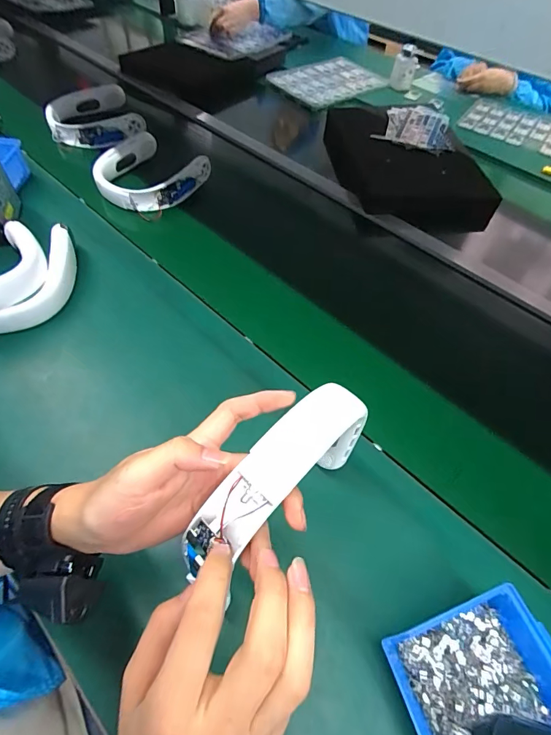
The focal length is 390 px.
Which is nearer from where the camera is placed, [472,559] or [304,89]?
[472,559]

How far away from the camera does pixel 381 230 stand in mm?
859

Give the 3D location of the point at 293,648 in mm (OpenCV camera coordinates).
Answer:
(9, 144, 201)

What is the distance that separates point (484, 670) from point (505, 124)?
54.16 inches

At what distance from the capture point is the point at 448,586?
0.411 meters

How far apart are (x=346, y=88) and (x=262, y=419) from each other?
1.300 metres

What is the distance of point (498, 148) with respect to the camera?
105.5 cm

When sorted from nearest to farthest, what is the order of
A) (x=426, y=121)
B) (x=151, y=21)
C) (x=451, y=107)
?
1. (x=426, y=121)
2. (x=451, y=107)
3. (x=151, y=21)

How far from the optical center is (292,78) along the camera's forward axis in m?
1.216

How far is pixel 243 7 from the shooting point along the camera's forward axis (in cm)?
124.0

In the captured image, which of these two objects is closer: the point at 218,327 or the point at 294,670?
the point at 294,670

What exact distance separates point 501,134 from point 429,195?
511mm

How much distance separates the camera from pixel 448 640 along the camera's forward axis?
37.8 cm

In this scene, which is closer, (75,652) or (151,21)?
(75,652)

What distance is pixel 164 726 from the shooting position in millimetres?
193

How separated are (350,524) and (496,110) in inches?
54.16

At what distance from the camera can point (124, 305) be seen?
0.634 metres

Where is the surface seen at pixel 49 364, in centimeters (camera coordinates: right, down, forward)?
(-33.4, -0.5, 57.8)

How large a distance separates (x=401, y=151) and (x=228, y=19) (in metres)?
0.810

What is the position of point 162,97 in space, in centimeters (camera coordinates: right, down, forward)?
(-32.9, -78.7, 114.2)

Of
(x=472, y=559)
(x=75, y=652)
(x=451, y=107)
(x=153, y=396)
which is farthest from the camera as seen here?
(x=451, y=107)

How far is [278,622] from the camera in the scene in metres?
0.205

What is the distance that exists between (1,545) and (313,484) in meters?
0.313
